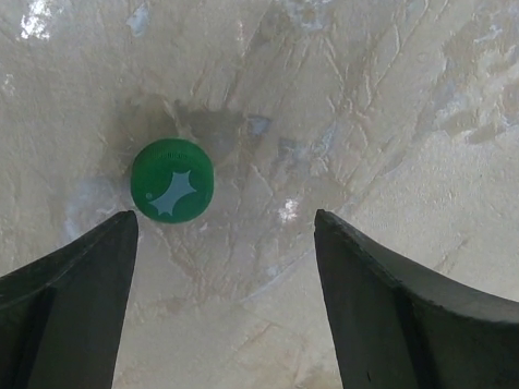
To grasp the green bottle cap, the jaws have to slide left.
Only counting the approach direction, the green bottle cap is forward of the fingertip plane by 1.2 cm.
